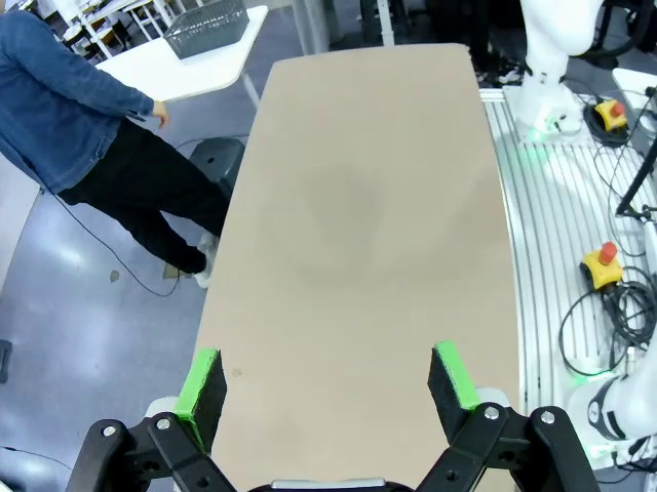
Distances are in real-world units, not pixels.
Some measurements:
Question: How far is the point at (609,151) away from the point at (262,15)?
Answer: 137.7 centimeters

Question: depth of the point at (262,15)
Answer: 132.0 centimeters

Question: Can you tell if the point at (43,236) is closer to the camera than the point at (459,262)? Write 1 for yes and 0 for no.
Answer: 0

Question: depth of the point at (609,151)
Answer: 82.4 centimeters

